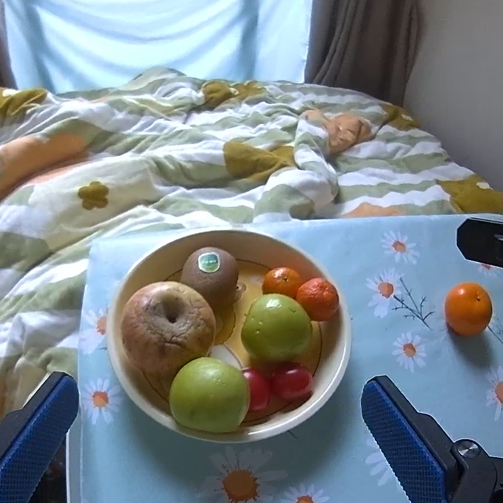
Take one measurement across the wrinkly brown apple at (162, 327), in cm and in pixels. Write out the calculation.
Actual size ≈ 6.8 cm
Edge pixels: (124, 349), (207, 302)
Size in the image = sqrt((207 - 124)^2 + (349 - 302)^2) = 95 px
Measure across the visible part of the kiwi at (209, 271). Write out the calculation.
Actual size ≈ 5.1 cm
Edge pixels: (190, 255), (235, 293)
Size in the image = sqrt((235 - 190)^2 + (293 - 255)^2) = 59 px
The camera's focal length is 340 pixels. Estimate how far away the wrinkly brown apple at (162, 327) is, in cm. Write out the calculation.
Depth = focal length * actual size / size in the image = 340 * 6.8 / 95 = 24.3 cm
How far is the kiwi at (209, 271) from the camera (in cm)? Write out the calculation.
Depth = focal length * actual size / size in the image = 340 * 5.1 / 59 = 29.4 cm
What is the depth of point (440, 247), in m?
0.373
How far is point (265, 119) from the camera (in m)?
0.918
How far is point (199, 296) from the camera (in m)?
0.249
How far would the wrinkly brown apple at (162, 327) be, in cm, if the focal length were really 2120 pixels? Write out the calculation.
Depth = focal length * actual size / size in the image = 2120 * 6.8 / 95 = 151.7 cm
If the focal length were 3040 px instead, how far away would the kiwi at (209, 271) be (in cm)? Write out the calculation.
Depth = focal length * actual size / size in the image = 3040 * 5.1 / 59 = 262.8 cm
